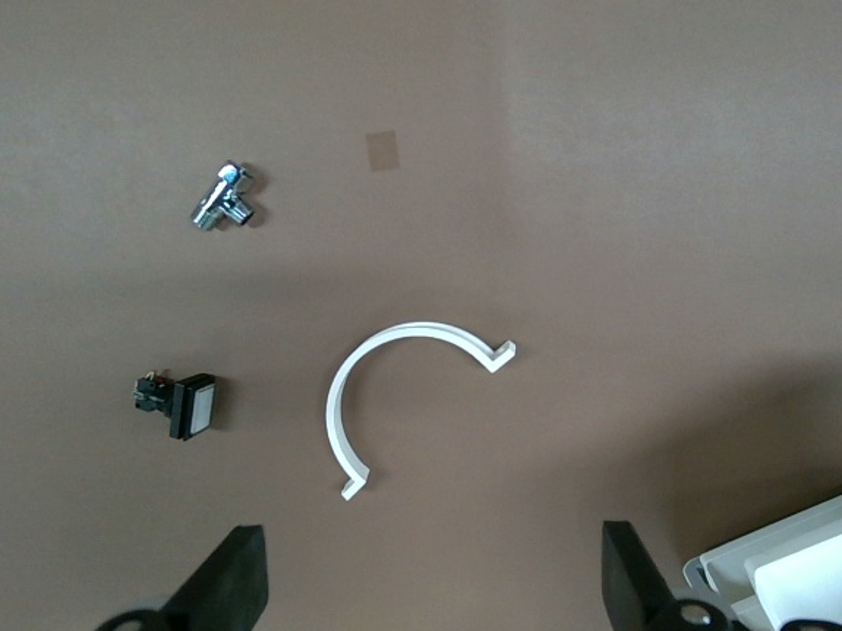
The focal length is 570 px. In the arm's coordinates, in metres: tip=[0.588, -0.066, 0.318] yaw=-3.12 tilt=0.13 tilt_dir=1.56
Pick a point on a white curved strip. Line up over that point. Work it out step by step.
White curved strip: at (492, 360)
Spot straight below the gripper: (462, 310)
Gap right in the image ~ 0.025 m
Gap up in the image ~ -0.038 m
Image right, in the arm's axes = (cos(yaw), sin(yaw)) = (cos(-3.12), sin(-3.12)) = (-1.000, -0.022)
Image up, in the arm's axes = (-sin(yaw), cos(yaw)) = (0.022, -1.000)
Move = gap right * image right + gap up * image up = 0.025 * (-1.000, -0.022) + (-0.038) * (0.022, -1.000) = (-0.026, 0.037) m
New position = tip + move = (0.588, -0.066) + (-0.026, 0.037) = (0.562, -0.029) m
Length of the move = sqrt((-0.026)**2 + 0.037**2) = 0.045 m
Already lined up (within 0.02 m)? 0.045 >= 0.02, so no
